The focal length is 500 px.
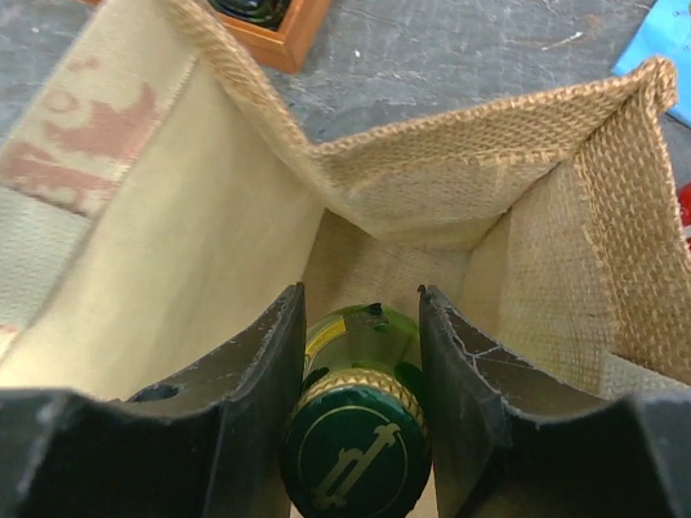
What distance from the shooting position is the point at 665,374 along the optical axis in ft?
0.360

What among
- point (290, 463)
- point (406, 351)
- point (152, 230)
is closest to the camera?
point (290, 463)

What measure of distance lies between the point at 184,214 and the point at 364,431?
108 millimetres

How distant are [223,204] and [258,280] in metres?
0.089

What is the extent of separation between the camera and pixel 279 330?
0.108 meters

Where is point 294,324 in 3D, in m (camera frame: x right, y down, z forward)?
(-0.012, 0.015, 0.118)

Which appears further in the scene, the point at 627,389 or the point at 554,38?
the point at 554,38

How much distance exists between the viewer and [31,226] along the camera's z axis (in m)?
0.138

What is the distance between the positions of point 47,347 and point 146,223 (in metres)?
0.048

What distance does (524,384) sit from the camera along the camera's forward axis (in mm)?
78

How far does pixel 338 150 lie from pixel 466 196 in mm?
63

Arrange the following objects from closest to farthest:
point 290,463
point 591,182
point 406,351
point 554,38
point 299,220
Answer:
point 290,463
point 591,182
point 406,351
point 299,220
point 554,38

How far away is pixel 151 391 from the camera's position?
0.259 ft

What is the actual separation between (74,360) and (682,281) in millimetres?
175

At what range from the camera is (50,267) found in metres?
0.146

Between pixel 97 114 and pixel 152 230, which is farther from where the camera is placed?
pixel 152 230

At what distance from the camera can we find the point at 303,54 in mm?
376

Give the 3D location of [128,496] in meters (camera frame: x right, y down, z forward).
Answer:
(-0.018, 0.020, 0.043)

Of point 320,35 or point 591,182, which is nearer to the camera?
point 591,182

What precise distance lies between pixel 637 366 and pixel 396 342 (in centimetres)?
6.3

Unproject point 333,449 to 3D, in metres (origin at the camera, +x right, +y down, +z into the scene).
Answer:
(-0.002, 0.039, 0.104)

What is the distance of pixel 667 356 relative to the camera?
10.9 cm

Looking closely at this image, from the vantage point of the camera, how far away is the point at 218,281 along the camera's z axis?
22.9cm
